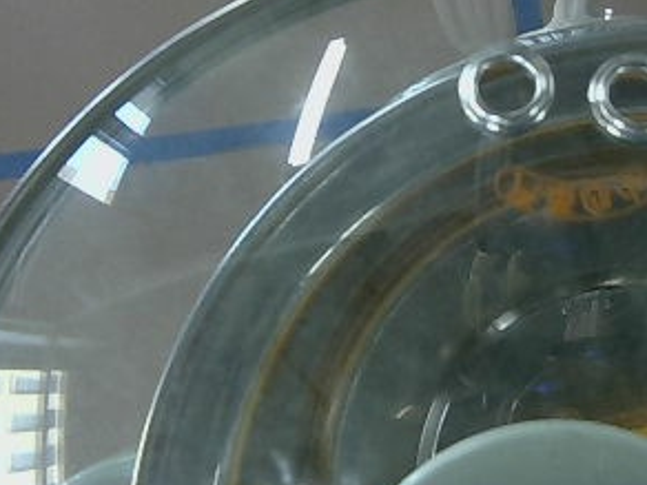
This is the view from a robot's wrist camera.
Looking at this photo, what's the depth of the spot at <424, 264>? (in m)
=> approximately 0.277 m
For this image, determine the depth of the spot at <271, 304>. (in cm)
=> approximately 26.0 cm
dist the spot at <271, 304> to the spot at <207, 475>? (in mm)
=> approximately 43 mm
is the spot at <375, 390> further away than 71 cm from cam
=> no
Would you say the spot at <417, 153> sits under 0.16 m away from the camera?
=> no
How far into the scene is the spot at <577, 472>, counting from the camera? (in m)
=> approximately 0.152 m
